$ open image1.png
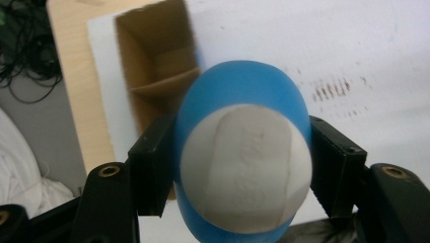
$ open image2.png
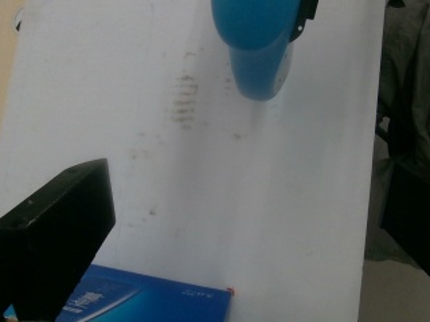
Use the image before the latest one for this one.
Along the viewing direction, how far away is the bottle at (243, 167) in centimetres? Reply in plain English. Estimated at 6.7 centimetres.
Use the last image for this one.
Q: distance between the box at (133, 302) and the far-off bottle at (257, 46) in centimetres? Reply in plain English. My estimate is 25.3 centimetres.
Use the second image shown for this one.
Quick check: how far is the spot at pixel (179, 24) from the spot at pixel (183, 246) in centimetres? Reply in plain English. My estimate is 29.4 centimetres.
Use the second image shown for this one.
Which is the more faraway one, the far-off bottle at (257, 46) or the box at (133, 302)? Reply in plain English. the box
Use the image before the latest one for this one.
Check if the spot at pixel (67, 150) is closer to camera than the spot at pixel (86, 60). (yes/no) No
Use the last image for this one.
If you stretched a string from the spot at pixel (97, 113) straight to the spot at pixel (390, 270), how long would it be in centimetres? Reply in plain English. That's roughly 103.8 centimetres.
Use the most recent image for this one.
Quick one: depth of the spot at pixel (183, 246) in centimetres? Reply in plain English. Depth: 36.1 centimetres.
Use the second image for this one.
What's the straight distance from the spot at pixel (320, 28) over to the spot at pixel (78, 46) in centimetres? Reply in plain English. Estimated: 33.2 centimetres.
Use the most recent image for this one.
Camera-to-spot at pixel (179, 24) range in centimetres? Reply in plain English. 39.7 centimetres from the camera.
